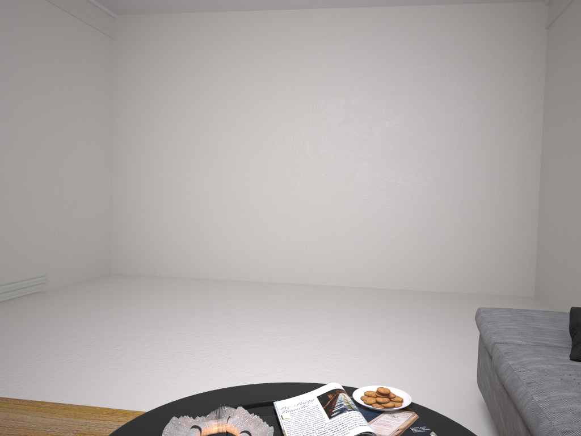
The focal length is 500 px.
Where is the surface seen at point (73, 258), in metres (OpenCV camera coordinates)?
(-2.64, 0.45, 5.59)

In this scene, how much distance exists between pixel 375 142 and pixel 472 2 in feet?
6.00

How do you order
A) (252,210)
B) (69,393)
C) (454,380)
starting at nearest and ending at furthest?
1. (69,393)
2. (454,380)
3. (252,210)

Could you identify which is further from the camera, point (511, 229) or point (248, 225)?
point (248, 225)

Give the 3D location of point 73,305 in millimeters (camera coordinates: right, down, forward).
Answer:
(-2132, 783, 4520)

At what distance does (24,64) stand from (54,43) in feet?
1.77

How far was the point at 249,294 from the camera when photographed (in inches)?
207

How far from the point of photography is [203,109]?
6.09 m

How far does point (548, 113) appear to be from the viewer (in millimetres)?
5296

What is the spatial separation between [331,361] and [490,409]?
122 centimetres

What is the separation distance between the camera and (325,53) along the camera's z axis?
19.1 feet

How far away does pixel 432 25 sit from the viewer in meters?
5.63

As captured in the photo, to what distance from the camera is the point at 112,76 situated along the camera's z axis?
6.24m

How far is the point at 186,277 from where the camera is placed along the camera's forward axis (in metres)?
6.20

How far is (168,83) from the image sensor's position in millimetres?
6147

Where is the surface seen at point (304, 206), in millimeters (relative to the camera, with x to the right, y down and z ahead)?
(-73, -137, 5939)

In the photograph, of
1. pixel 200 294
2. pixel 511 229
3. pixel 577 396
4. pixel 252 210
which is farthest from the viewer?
pixel 252 210

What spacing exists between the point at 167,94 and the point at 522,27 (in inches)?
164

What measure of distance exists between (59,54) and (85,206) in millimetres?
1659

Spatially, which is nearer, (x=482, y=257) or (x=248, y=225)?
(x=482, y=257)

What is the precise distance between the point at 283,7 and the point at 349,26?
0.79 metres

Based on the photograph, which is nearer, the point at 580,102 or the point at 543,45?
the point at 580,102

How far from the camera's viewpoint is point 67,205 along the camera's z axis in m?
5.45
